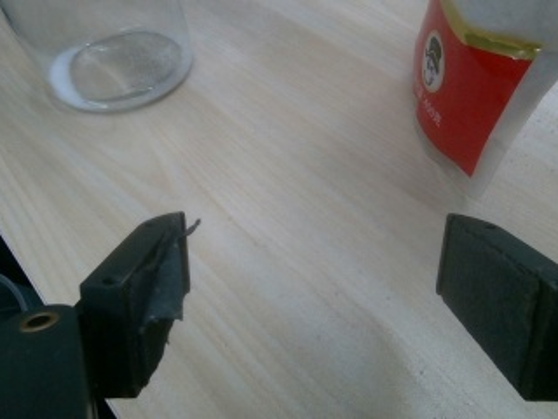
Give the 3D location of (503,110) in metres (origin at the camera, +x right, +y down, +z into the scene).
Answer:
(0.074, -0.033, 0.124)

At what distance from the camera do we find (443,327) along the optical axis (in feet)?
0.415

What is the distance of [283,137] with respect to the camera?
0.574 feet

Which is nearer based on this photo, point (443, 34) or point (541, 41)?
point (541, 41)

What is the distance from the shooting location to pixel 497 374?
0.118 m

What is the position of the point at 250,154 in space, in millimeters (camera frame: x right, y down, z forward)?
(-13, -25, 171)

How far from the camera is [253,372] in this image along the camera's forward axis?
0.393 feet

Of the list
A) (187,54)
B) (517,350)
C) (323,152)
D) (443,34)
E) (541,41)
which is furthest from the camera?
(187,54)

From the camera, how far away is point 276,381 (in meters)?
0.118

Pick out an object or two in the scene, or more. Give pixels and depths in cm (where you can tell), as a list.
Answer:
- sugar pouch (487, 89): 12.4 cm
- glass mug (114, 65)

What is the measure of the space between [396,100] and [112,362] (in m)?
0.167

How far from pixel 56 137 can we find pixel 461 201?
0.186 meters

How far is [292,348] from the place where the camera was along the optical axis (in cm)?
12.3

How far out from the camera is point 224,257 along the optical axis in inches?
5.63

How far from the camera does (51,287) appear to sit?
138mm

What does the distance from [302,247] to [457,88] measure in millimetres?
80

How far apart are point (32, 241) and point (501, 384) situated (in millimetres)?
175

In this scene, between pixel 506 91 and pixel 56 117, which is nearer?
pixel 506 91
